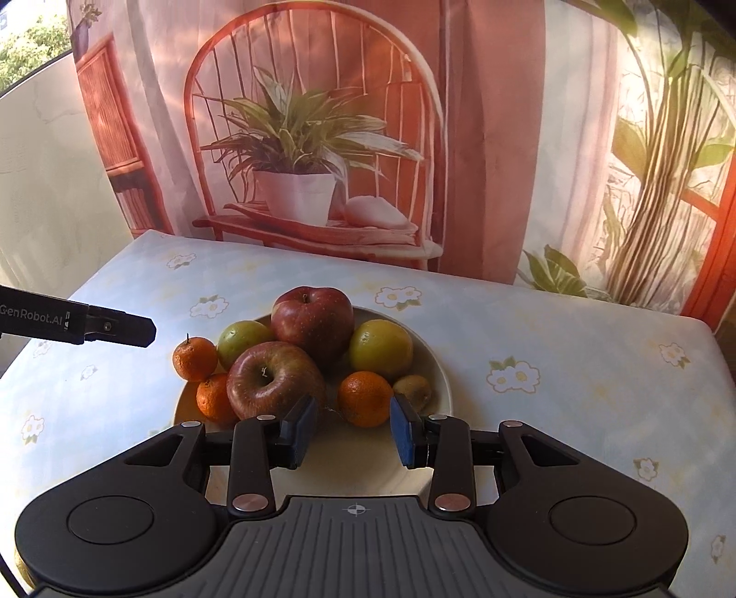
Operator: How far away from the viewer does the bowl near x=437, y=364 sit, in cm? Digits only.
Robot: 23.6
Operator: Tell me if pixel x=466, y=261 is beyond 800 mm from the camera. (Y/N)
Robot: N
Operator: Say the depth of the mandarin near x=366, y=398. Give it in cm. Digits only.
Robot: 21.2
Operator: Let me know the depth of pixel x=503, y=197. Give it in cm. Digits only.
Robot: 38.1
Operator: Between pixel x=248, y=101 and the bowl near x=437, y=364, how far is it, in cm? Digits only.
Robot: 42.8
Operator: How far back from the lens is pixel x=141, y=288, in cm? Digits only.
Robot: 40.3
